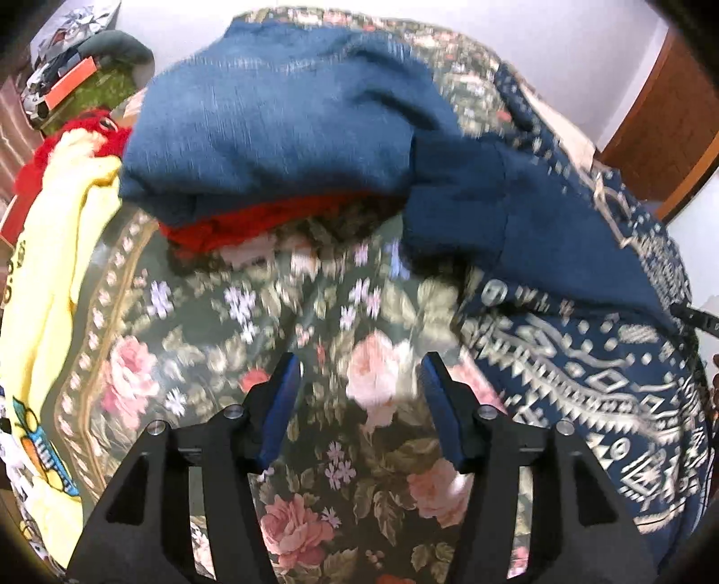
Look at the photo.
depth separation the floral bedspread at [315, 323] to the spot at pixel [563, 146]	5 cm
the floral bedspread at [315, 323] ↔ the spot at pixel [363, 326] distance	5 cm
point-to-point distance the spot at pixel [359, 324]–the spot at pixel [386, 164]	9 cm
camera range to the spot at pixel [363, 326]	16 cm
